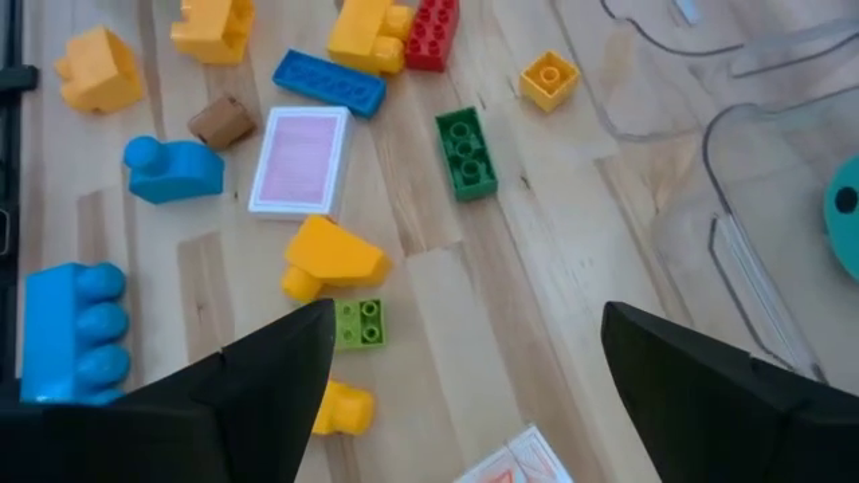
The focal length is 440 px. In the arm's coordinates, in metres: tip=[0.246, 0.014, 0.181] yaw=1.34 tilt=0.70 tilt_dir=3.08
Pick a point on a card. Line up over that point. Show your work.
Card: pixel (299, 176)
Where the gripper would land: (486, 365)
Error right in the picture ≈ -0.136 m
Error up in the picture ≈ 0.138 m
Picture right, in the arm's axes = (cos(yaw), sin(yaw)) = (cos(1.34), sin(1.34)) = (0.229, 0.973)
Picture up, in the arm's axes = (-sin(yaw), cos(yaw)) = (-0.973, 0.229)
Move = error right * picture right + error up * picture up = -0.136 * (0.229, 0.973) + 0.138 * (-0.973, 0.229) = (-0.165, -0.101) m
New position = tip + move = (0.246, 0.014) + (-0.165, -0.101) = (0.081, -0.087) m
Length of the move = sqrt((-0.165)^2 + (-0.101)^2) = 0.193 m
Already lined up (within 0.02 m)? 0.193 >= 0.02, so no
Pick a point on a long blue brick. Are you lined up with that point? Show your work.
Long blue brick: pixel (312, 75)
Where the gripper would land: (486, 365)
Error right in the picture ≈ -0.139 m
Error up in the picture ≈ 0.237 m
Picture right, in the arm's axes = (cos(yaw), sin(yaw)) = (cos(1.34), sin(1.34)) = (0.229, 0.973)
Picture up, in the arm's axes = (-sin(yaw), cos(yaw)) = (-0.973, 0.229)
Move = error right * picture right + error up * picture up = -0.139 * (0.229, 0.973) + 0.237 * (-0.973, 0.229) = (-0.262, -0.081) m
New position = tip + move = (0.246, 0.014) + (-0.262, -0.081) = (-0.016, -0.067) m
Length of the move = sqrt((-0.262)^2 + (-0.081)^2) = 0.274 m
Lined up (within 0.02 m)? 0.274 >= 0.02, so no
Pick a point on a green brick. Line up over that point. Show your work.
Green brick: pixel (473, 179)
Where the gripper would land: (486, 365)
Error right in the picture ≈ -0.004 m
Error up in the picture ≈ 0.127 m
Picture right, in the arm's axes = (cos(yaw), sin(yaw)) = (cos(1.34), sin(1.34)) = (0.229, 0.973)
Picture up, in the arm's axes = (-sin(yaw), cos(yaw)) = (-0.973, 0.229)
Move = error right * picture right + error up * picture up = -0.004 * (0.229, 0.973) + 0.127 * (-0.973, 0.229) = (-0.124, 0.025) m
New position = tip + move = (0.246, 0.014) + (-0.124, 0.025) = (0.122, 0.039) m
Length of the move = sqrt((-0.124)^2 + 0.025^2) = 0.126 m
Already lined up (within 0.02 m)? 0.126 >= 0.02, so no
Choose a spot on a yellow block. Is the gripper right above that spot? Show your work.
Yellow block: pixel (97, 71)
Where the gripper would land: (486, 365)
Error right in the picture ≈ -0.329 m
Error up in the picture ≈ 0.245 m
Picture right, in the arm's axes = (cos(yaw), sin(yaw)) = (cos(1.34), sin(1.34)) = (0.229, 0.973)
Picture up, in the arm's axes = (-sin(yaw), cos(yaw)) = (-0.973, 0.229)
Move = error right * picture right + error up * picture up = -0.329 * (0.229, 0.973) + 0.245 * (-0.973, 0.229) = (-0.314, -0.264) m
New position = tip + move = (0.246, 0.014) + (-0.314, -0.264) = (-0.068, -0.250) m
Length of the move = sqrt((-0.314)^2 + (-0.264)^2) = 0.410 m
Lined up (within 0.02 m)? 0.410 >= 0.02, so no
